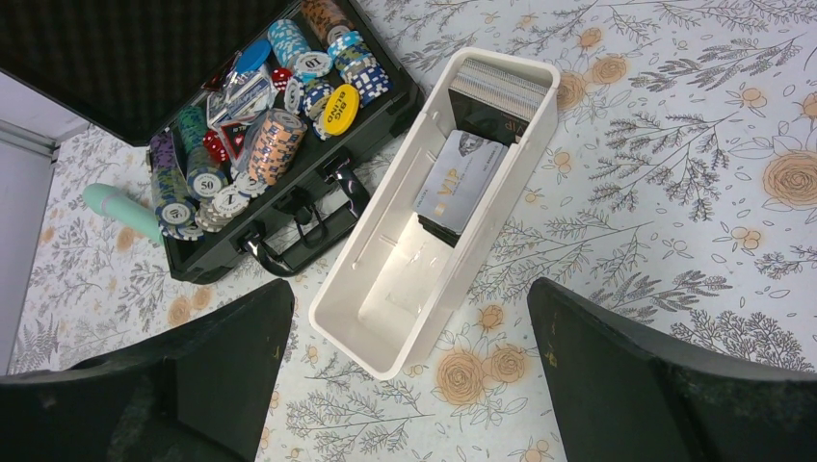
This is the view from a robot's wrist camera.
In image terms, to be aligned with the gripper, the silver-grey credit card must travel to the left.
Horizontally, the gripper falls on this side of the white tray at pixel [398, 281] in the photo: right
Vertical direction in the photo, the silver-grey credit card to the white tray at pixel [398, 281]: down.
